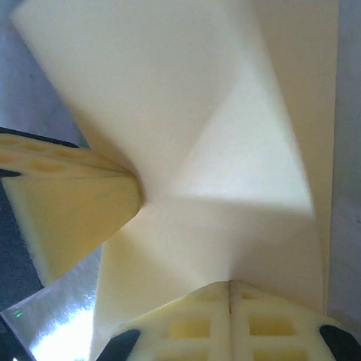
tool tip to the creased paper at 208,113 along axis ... 1.3 cm
